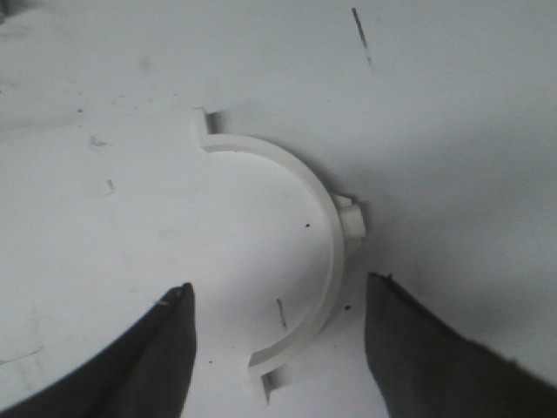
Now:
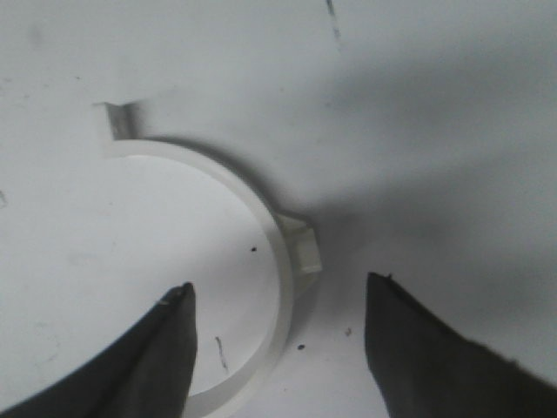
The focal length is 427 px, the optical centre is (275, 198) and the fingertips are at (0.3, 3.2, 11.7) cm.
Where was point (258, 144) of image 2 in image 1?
[313, 141]
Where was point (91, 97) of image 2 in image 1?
[186, 108]
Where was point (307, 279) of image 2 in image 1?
[353, 242]
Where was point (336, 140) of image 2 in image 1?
[372, 139]
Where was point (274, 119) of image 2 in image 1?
[325, 123]
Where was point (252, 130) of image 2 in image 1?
[309, 131]
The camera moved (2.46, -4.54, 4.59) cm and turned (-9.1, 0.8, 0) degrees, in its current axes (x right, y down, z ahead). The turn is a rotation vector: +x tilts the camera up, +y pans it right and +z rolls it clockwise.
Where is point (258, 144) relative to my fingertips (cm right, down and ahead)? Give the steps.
In image 1: (313, 141)
Lens distortion: small
Corrected for the turn = (313, 141) rotated by (9.1, -0.8, 0) degrees = (308, 70)
Shift in y = 70 - 144 = -74 px
Pixels from centre = 70 - 198 = -128 px
Depth = (focal length · move down - pixels from centre · move ahead) / shift = (427 · (-4.54) - (-128) · 4.59) / (-74) = (-1938.58 - (-587.52)) / (-74) = -1351.06 / (-74) = 18.3 cm
Right of the camera = (x - centre x) · depth / focal length = (258 - 275) · 18.3 / 427 = -0.7 cm
Down from the camera = (y - centre y) · depth / focal length = (144 - 198) · 18.3 / 427 = -2.3 cm
From the fingertips = (right, down, depth) - fingertips = (-0.7, -2.3, 18.3) - (0.3, 3.2, 11.7) = (-1.0, -5.5, 6.6) cm
Is that point where the fingertips would close? no
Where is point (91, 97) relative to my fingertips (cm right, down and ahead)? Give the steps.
In image 1: (186, 108)
Lens distortion: small
Corrected for the turn = (186, 108) rotated by (9.1, -0.8, 0) degrees = (175, 34)
Shift in x = 175 - 91 = 84 px
Pixels from centre = 175 - 275 = -100 px
Depth = (focal length · move right - pixels from centre · move ahead) / shift = (427 · 2.46 - (-100) · 4.59) / 84 = (1050.42 - (-459)) / 84 = 1509.42 / 84 = 18.0 cm
Right of the camera = (x - centre x) · depth / focal length = (91 - 275) · 18.0 / 427 = -7.8 cm
Down from the camera = (y - centre y) · depth / focal length = (97 - 198) · 18.0 / 427 = -4.3 cm
From the fingertips = (right, down, depth) - fingertips = (-7.8, -4.3, 18.0) - (0.3, 3.2, 11.7) = (-8.1, -7.5, 6.3) cm
Is that point where the fingertips would close? no
